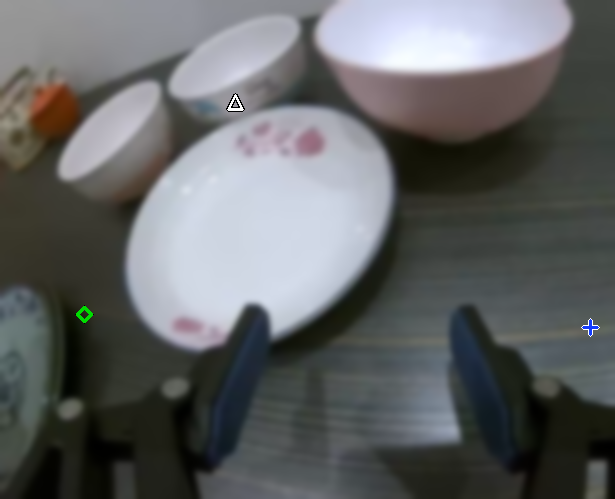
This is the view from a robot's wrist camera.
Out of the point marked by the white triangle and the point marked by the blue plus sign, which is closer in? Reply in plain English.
Looks like the point marked by the blue plus sign.
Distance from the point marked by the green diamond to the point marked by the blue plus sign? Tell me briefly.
Around 321 mm, point to point.
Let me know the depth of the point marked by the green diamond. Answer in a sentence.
It's 255 mm away.
